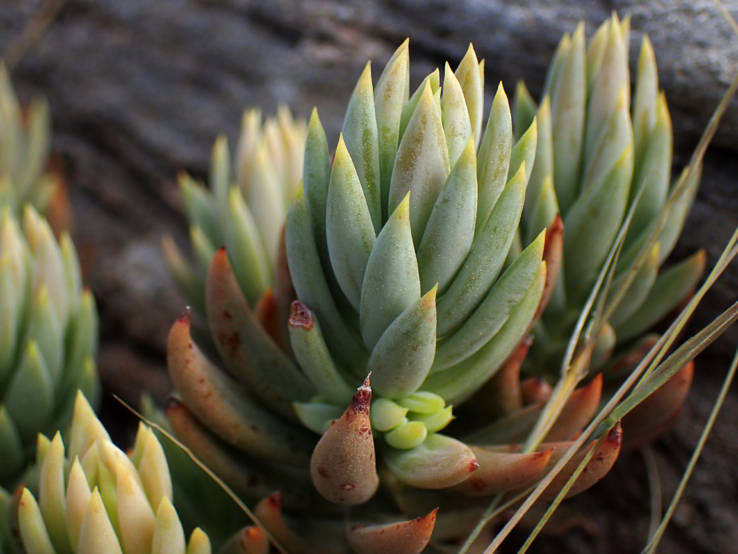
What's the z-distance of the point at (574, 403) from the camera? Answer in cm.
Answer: I'd say 10.0 cm.
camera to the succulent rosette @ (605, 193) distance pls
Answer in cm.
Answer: It's about 10.3 cm away.
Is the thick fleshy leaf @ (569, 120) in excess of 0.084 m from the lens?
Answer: Yes
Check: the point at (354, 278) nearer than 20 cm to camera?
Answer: Yes
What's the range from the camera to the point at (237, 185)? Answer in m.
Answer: I'd say 0.130 m.
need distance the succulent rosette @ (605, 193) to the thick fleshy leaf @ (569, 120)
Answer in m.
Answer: Approximately 0.011 m.
